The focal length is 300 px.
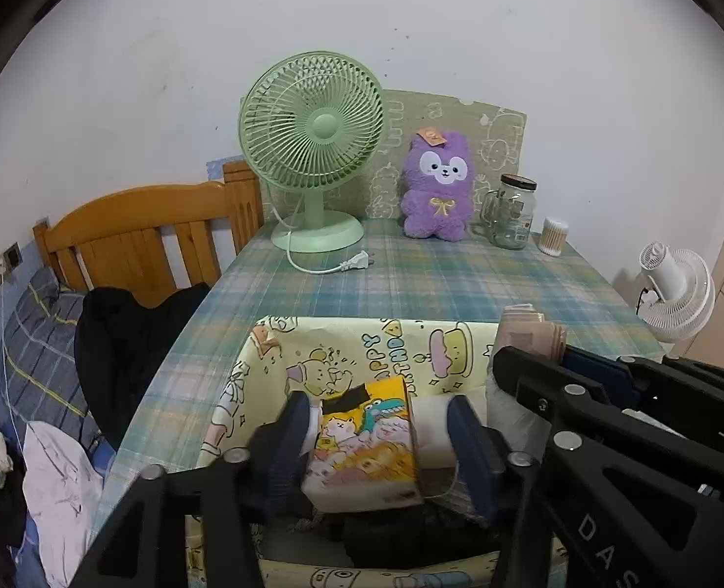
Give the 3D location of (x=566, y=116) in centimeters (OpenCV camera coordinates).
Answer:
(45.1, -41.7, 47.8)

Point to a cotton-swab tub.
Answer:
(554, 234)

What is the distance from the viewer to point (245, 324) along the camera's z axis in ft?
1.130

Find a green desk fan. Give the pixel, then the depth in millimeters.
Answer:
(315, 144), 371 millimeters

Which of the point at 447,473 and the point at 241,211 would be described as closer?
the point at 447,473

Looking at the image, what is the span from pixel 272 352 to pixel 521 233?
52.0 centimetres

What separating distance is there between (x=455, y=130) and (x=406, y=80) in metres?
0.145

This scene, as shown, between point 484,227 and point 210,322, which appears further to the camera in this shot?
point 484,227

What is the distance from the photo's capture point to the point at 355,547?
0.115 meters

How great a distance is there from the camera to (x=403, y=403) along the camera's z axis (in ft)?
0.493

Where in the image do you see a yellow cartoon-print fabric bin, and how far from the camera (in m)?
[373,343], 0.195 m

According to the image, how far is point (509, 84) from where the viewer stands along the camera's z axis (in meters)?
0.463

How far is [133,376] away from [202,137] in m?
0.556

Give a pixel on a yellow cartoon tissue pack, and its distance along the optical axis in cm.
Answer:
[365, 443], 13.3 cm

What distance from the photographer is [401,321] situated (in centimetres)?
19.3

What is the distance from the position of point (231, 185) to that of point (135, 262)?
1.324 ft

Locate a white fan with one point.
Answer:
(676, 296)

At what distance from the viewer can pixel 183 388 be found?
10.11 inches

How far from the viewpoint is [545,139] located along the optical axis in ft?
1.701

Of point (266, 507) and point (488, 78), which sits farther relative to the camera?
point (488, 78)

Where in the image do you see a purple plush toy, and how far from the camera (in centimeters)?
(439, 185), 51.0 centimeters

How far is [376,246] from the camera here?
52.5cm

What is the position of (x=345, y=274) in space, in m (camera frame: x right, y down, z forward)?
(-0.024, -0.028, 0.441)
